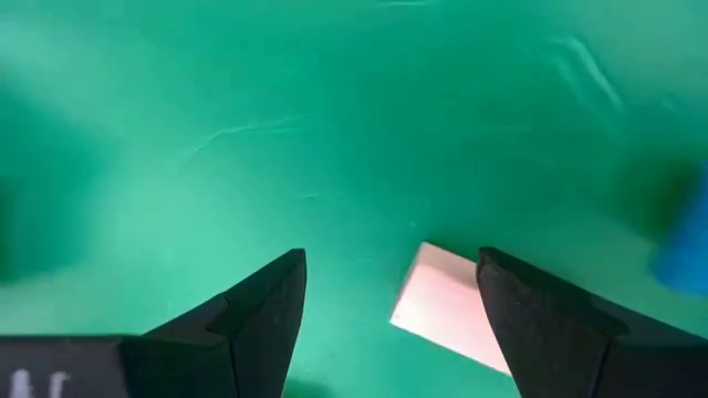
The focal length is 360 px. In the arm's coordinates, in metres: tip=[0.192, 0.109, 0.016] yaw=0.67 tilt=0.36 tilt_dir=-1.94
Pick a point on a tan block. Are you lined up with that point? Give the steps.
Tan block: pixel (451, 305)
Spot straight below the gripper: (405, 222)
Error right in the image ≈ 0.021 m
Error up in the image ≈ -0.020 m
Image right, in the arm's axes = (cos(yaw), sin(yaw)) = (cos(0.67), sin(0.67)) = (0.784, 0.621)
Image up, in the arm's axes = (-sin(yaw), cos(yaw)) = (-0.621, 0.784)
Move = error right × image right + error up × image up = 0.021 × (0.784, 0.621) + (-0.020) × (-0.621, 0.784) = (0.029, -0.003) m
Target = tip + move = (0.192, 0.109) + (0.029, -0.003) = (0.221, 0.106) m
Length of the move = √(0.029² + (-0.003)²) = 0.029 m
Lined up (within 0.02 m)? 0.029 ≥ 0.02, so no
